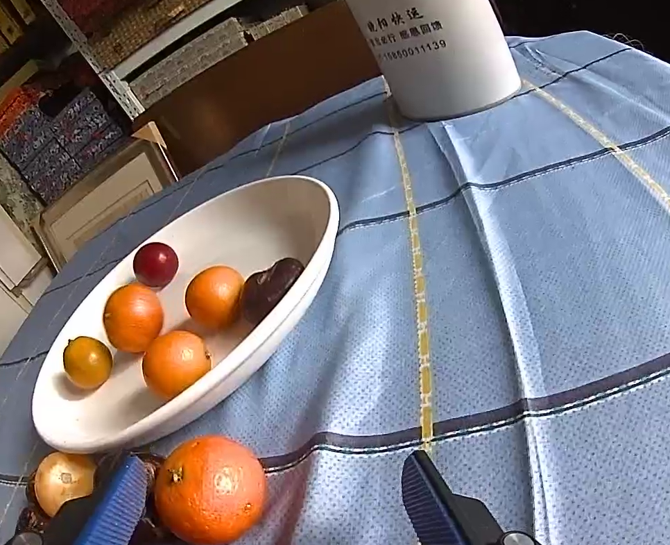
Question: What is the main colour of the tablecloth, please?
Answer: Light blue

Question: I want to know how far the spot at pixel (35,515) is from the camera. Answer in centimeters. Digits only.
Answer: 16.6

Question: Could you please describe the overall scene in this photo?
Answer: A white dish holding several round fruits and a dark, glossy item sits on a table covered with a checked cloth, with more round items just in front of it. A white cylindrical container with printed writing stands further back, and shelves with patterned boxes are visible in the background. Two gripper fingers reach in from the bottom edge.

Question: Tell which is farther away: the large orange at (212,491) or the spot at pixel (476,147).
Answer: spot at pixel (476,147)

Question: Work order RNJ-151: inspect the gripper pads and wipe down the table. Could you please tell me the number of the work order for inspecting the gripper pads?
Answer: The work order number is RNJ-151.

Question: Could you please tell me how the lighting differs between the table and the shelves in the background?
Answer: The table is fairly brightly lit, while the shelves behind it are darker.

